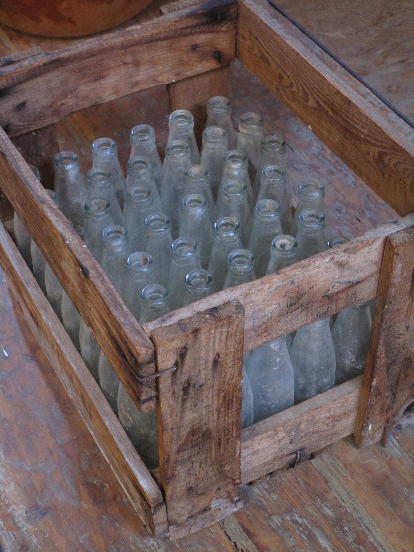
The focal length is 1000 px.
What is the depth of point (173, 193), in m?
1.298
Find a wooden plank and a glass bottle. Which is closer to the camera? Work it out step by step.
Wooden plank: at (200, 417), depth ≈ 101.9 cm
Glass bottle: at (25, 234), depth ≈ 135.7 cm
Comparison: 101.9 < 135.7
Closer to the camera: wooden plank
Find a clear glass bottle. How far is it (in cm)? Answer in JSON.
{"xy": [174, 181], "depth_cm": 129.0}
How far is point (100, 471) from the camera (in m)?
1.221
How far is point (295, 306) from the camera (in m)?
1.016
